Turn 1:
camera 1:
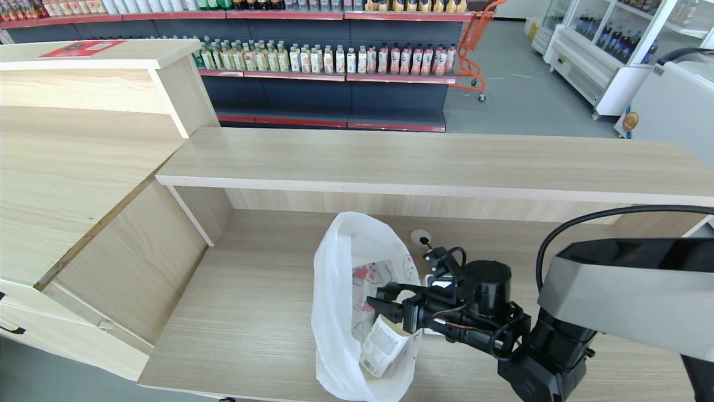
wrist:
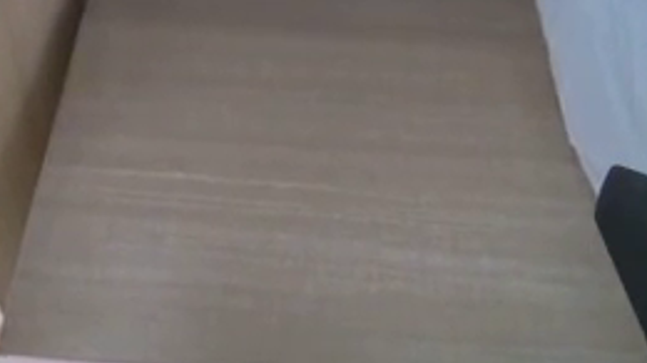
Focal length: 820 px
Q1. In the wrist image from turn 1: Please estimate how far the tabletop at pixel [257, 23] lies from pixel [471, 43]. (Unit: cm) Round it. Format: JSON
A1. {"result_cm": 15}

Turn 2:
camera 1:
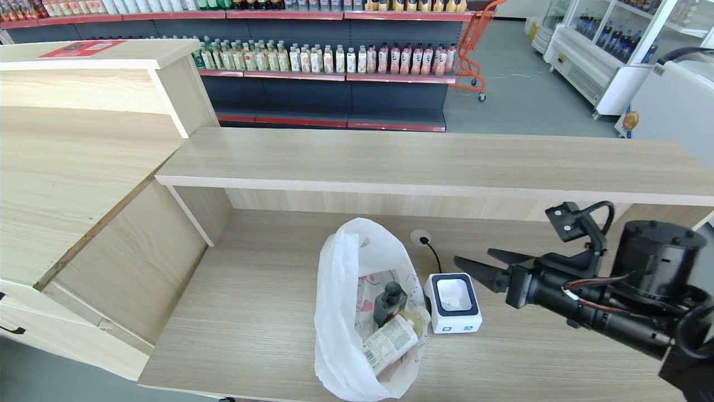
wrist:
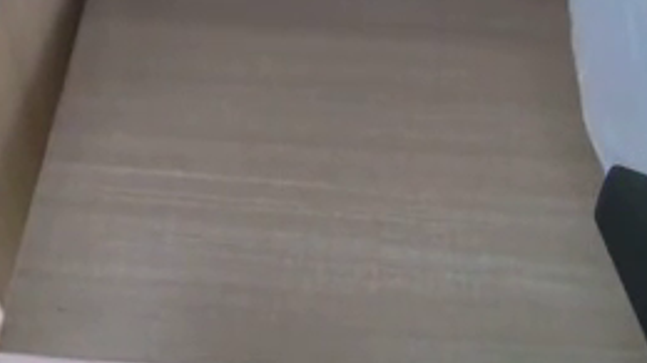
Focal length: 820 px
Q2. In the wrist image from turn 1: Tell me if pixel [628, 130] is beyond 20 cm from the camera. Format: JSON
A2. {"result": true}

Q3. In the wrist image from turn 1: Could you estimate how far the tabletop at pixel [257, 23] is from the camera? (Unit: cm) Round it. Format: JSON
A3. {"result_cm": 60}

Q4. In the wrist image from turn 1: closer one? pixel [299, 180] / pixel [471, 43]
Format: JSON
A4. {"result": "pixel [299, 180]"}

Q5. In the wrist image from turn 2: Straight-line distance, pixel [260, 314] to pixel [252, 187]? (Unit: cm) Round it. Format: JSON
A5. {"result_cm": 9}

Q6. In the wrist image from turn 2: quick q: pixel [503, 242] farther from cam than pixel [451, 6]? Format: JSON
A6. {"result": false}

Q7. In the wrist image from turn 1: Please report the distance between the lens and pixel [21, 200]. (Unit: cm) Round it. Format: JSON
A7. {"result_cm": 55}

